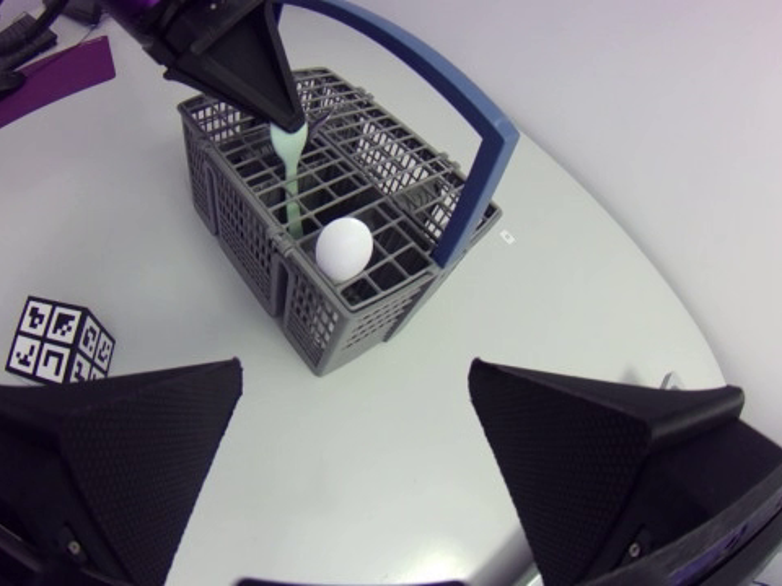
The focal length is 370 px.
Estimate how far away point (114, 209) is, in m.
0.314
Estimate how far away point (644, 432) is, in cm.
3.7
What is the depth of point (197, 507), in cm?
20.3
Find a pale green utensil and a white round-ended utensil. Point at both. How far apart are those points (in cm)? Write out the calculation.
Pale green utensil: pixel (289, 163), depth: about 21.0 cm
White round-ended utensil: pixel (344, 246), depth: about 17.3 cm
Gap in the image plane: about 6.3 cm
Depth gap = 21.0 - 17.3 = 3.7 cm
Distance = sqrt(gap in the image plane^2 + depth gap^2) = sqrt(6.3^2 + 3.7^2) = 7.3 cm
